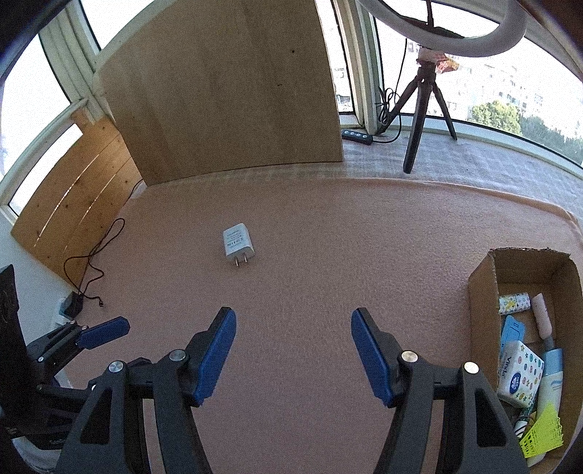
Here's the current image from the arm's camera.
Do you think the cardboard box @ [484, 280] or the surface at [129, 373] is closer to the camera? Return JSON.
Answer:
{"value": "surface at [129, 373]"}
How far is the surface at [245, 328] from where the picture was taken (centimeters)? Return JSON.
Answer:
{"value_cm": 24.9}
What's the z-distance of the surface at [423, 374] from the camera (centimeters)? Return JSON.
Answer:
{"value_cm": 6.1}
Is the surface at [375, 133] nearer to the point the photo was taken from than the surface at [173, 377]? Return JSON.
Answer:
{"value": false}
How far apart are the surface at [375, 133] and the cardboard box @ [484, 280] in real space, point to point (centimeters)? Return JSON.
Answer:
{"value_cm": 36.2}
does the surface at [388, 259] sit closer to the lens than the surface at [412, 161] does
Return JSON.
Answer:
{"value": true}
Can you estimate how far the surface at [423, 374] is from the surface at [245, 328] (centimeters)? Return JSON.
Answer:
{"value_cm": 21.8}
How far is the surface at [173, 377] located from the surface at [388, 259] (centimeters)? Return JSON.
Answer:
{"value_cm": 24.7}
